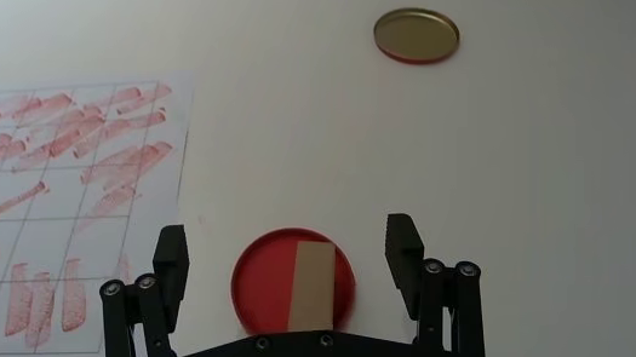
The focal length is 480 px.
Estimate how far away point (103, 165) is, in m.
0.323
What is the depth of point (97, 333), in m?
0.251
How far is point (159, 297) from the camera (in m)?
0.144
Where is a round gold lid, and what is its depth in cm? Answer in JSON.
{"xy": [413, 35], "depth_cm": 38.3}
